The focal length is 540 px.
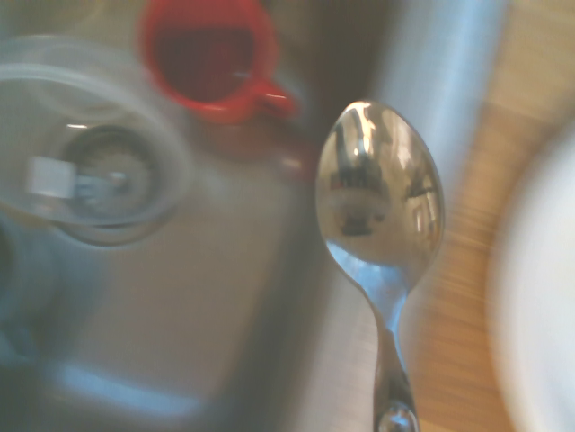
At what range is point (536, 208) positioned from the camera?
224 millimetres

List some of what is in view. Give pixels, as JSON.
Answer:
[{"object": "spoon", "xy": [380, 203]}]

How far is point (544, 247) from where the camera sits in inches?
8.78
